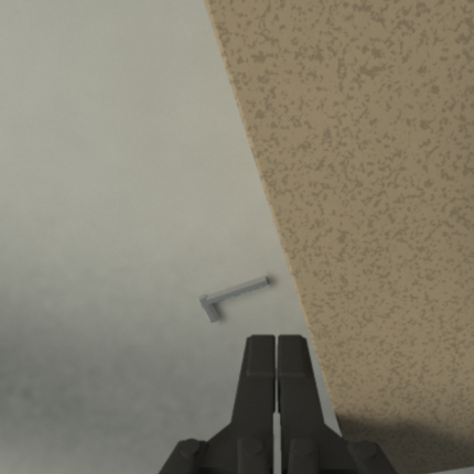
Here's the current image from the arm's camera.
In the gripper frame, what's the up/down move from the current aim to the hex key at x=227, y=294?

3 millimetres up.

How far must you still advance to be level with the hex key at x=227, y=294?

38 millimetres.

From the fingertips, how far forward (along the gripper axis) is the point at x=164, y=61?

41 millimetres.

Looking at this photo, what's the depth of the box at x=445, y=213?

85 millimetres.

